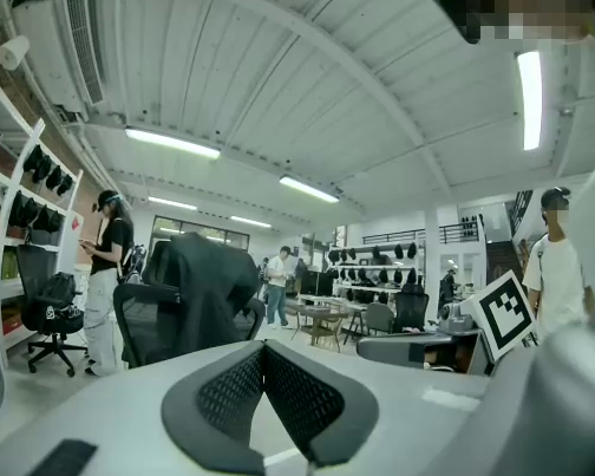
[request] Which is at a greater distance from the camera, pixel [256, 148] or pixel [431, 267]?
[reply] Pixel [431, 267]
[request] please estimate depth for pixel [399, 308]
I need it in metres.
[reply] 2.69 meters
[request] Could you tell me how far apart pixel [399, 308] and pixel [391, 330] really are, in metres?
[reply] 0.38 meters
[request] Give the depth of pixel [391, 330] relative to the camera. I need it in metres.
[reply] 2.54 meters
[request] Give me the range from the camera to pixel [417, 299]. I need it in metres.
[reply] 2.62 meters
